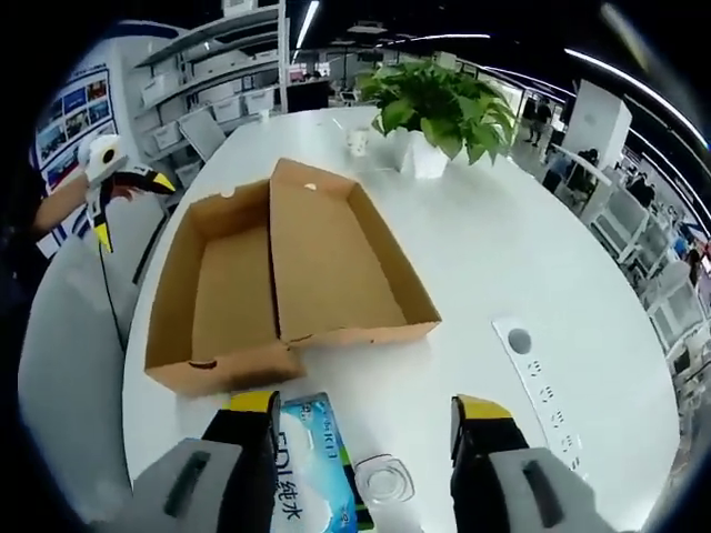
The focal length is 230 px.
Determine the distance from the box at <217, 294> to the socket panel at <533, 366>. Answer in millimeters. 456 mm
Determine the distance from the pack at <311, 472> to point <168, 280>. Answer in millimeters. 265 mm
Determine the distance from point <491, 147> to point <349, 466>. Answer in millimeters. 538 mm
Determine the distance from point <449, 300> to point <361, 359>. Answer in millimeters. 145 mm
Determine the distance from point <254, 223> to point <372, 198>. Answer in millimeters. 237 mm
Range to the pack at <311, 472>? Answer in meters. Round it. 0.13 m
